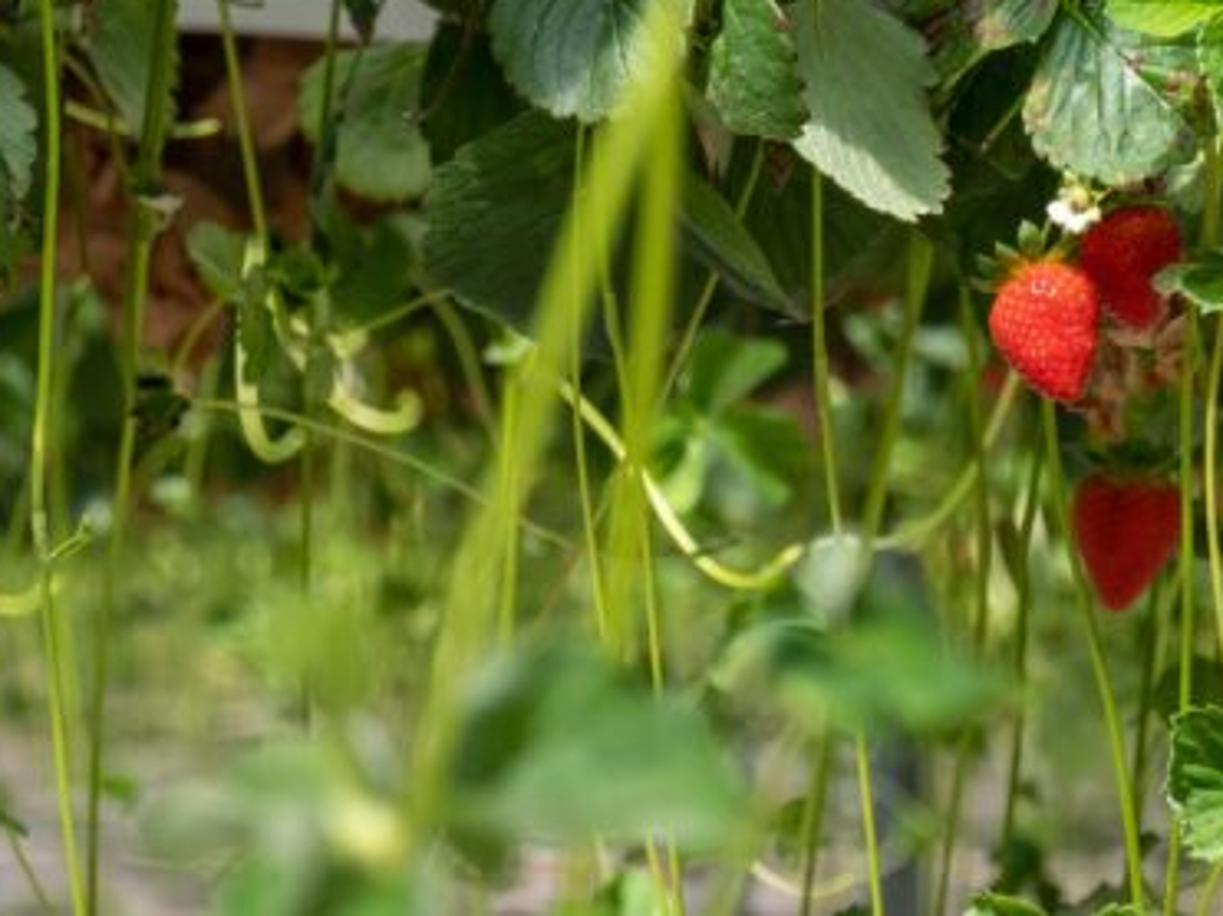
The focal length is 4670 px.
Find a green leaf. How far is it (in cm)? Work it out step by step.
Position in the image: (588, 759)
Edges: (463, 729), (746, 792)
Span in pixels = sqrt((746 - 463)^2 + (792 - 729)^2) = 290 px
Real span: about 5.4 cm
Distance from the camera = focal length * real span / span in pixels = 4670 * 5.4 / 290 = 87.0 cm
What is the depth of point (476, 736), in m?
0.87
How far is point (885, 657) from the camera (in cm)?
90.7
